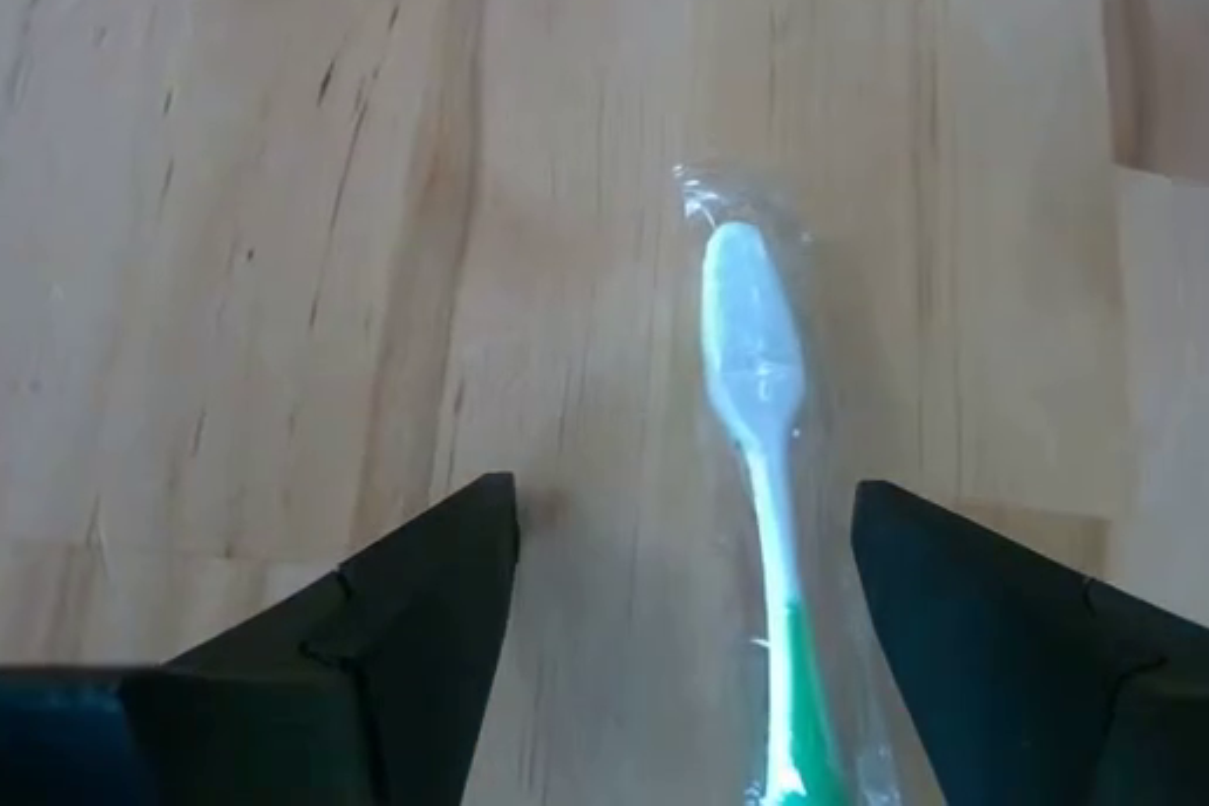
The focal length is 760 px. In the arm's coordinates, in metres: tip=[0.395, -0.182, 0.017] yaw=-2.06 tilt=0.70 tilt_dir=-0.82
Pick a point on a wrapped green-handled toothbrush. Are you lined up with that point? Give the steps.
Wrapped green-handled toothbrush: at (762, 514)
Going straight down, the gripper lands at: (677, 524)
Offset right in the picture ~ 0.012 m
Offset up in the picture ~ 0.002 m
Picture right, in the arm's axes = (cos(yaw), sin(yaw)) = (cos(-2.06), sin(-2.06)) = (-0.470, -0.883)
Picture up, in the arm's axes = (-sin(yaw), cos(yaw)) = (0.883, -0.470)
Move = offset right * picture right + offset up * picture up = 0.012 * (-0.470, -0.883) + 0.002 * (0.883, -0.470) = (-0.004, -0.012) m
Goal = tip + move = (0.395, -0.182) + (-0.004, -0.012) = (0.391, -0.194) m
Distance to move = sqrt((-0.004)**2 + (-0.012)**2) = 0.013 m
Lined up (within 0.02 m)? 0.013 < 0.02, so yes
